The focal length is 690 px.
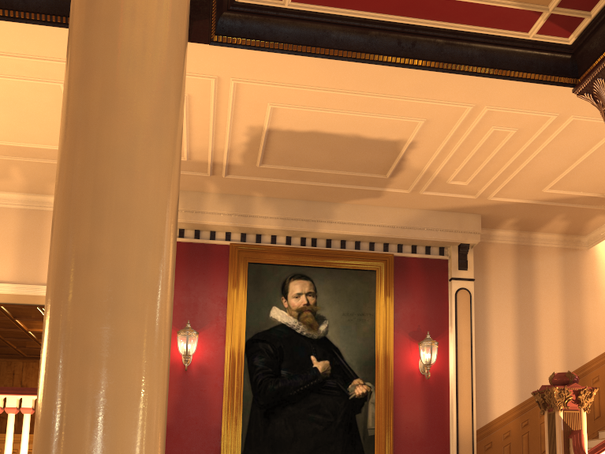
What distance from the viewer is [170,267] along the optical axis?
2.01 metres

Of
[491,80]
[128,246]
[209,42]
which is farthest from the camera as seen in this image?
[491,80]

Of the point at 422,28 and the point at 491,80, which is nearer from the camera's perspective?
the point at 422,28

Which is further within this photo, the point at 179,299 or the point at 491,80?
the point at 179,299

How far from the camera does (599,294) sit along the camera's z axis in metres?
11.4

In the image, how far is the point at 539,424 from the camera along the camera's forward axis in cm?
1045

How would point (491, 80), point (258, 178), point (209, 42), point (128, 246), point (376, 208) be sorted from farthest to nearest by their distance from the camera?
point (376, 208) → point (258, 178) → point (491, 80) → point (209, 42) → point (128, 246)

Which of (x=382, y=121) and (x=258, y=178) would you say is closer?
(x=382, y=121)

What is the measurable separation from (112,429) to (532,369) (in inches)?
400

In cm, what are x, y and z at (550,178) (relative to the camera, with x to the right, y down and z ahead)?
(340, -65, 967)

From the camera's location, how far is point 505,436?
1030 cm

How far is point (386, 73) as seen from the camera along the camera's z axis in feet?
24.6

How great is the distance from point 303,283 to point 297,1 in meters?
4.90

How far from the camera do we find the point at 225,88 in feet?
25.7

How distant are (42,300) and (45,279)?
0.37 m

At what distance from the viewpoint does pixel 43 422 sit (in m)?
1.75

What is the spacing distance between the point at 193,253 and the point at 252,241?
90 centimetres

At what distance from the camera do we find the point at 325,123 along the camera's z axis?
27.7ft

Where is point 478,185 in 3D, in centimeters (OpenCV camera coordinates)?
(246, -57, 990)

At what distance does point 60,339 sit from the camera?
1807 mm

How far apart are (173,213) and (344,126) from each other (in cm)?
658

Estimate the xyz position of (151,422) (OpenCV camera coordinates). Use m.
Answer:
(-0.40, 0.52, 1.80)

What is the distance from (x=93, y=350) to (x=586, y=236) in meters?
11.2
